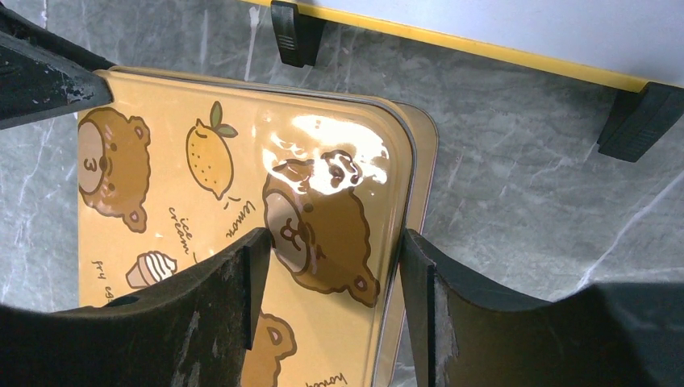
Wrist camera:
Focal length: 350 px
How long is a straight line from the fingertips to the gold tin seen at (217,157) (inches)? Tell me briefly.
The gold tin lies roughly 2.4 in from the fingertips.
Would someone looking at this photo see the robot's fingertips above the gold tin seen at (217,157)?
No.
